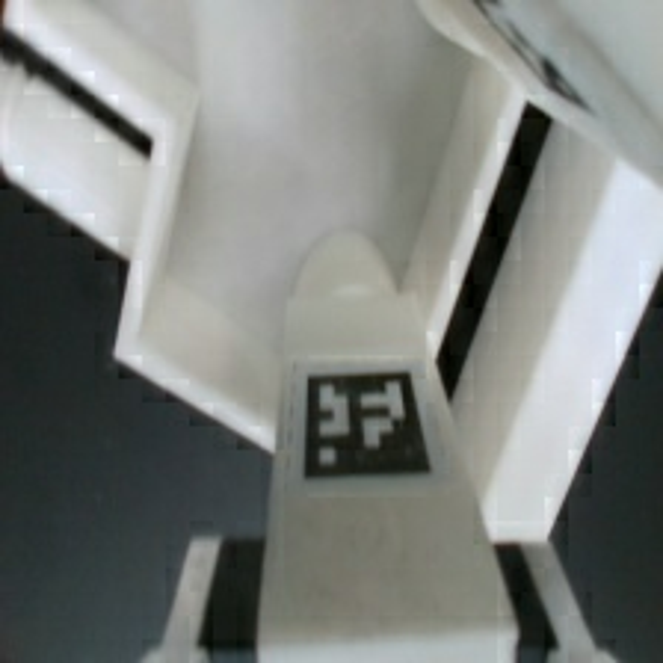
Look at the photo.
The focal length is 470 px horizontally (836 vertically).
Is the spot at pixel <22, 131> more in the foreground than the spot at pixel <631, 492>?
Yes.
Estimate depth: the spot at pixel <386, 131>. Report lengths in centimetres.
13.1 cm.
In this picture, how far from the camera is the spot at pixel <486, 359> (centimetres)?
13.4 cm.
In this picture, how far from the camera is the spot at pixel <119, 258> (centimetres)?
13.5 cm.
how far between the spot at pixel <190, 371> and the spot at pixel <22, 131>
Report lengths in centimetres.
4.9 cm.
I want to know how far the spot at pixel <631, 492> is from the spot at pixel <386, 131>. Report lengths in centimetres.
11.7 cm.
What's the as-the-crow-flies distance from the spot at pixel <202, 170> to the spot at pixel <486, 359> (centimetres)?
8.6 cm.
